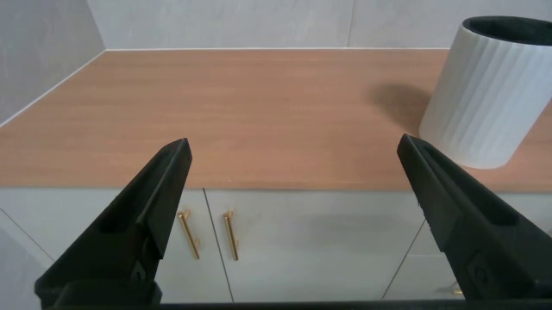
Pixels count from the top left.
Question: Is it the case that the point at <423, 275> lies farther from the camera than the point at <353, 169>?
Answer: Yes

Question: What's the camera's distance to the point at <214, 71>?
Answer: ~77.5 cm

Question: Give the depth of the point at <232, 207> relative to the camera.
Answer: ~49.7 cm

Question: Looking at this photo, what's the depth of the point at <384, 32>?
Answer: ~86.4 cm

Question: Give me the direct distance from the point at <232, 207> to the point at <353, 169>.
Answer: ~21.6 cm

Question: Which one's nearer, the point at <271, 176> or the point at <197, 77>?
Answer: The point at <271, 176>

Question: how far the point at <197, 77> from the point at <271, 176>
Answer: ~42.6 cm

